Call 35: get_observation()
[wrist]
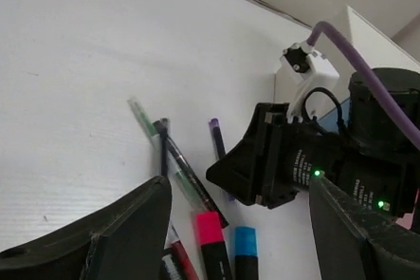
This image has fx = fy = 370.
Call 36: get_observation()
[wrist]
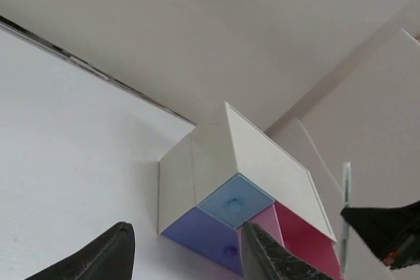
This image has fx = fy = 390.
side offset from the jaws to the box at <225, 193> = 3.6 cm right
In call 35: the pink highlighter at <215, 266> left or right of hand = left
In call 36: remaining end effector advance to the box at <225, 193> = 23.0 cm
